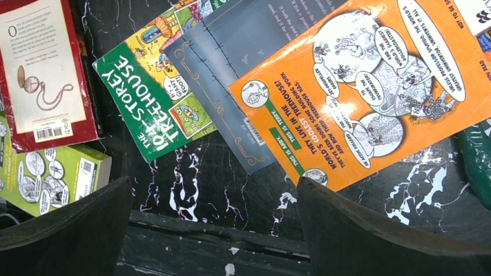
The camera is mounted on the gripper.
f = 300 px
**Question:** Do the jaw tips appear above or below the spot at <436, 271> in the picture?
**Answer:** above

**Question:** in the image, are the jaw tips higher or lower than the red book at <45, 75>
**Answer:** lower

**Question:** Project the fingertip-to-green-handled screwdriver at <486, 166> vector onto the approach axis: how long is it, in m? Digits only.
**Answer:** 0.056

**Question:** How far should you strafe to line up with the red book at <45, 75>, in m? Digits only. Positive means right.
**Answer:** -0.207

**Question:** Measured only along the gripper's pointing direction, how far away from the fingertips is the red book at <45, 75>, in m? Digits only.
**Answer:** 0.230

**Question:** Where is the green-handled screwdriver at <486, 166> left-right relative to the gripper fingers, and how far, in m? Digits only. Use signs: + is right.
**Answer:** 0.227

